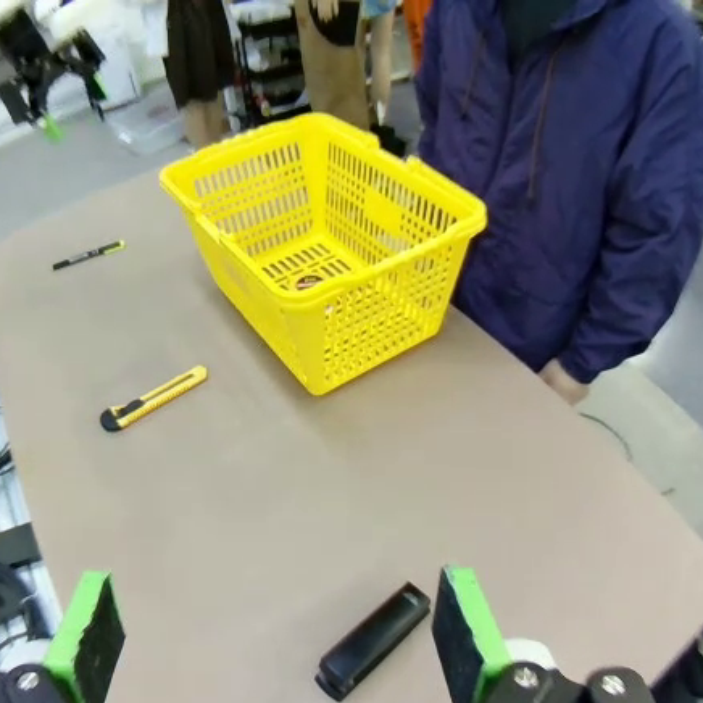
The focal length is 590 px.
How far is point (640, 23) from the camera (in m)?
0.419
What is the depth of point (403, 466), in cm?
60.9
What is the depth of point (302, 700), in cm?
47.0
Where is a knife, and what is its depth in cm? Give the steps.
Position in the image: (152, 399)
Edges: (101, 425), (206, 375)
Apparent span = √((206 - 101)² + (425 - 375)²) = 116 px
Actual span ≈ 14.4 cm
Distance = focal length · actual span / apparent span = 590 · 14.4 / 116 = 73.2 cm
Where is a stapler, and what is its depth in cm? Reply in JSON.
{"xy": [376, 642], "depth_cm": 45.5}
